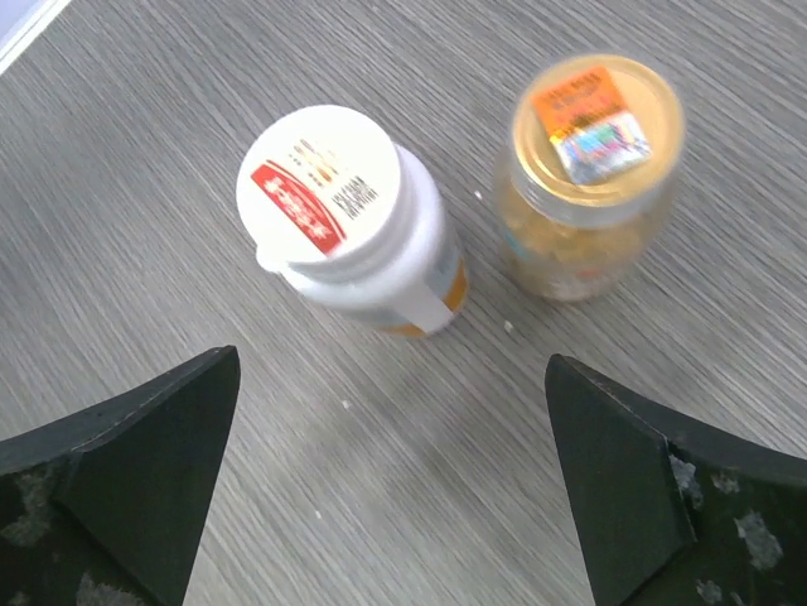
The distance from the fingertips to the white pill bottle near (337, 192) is 2 inches.
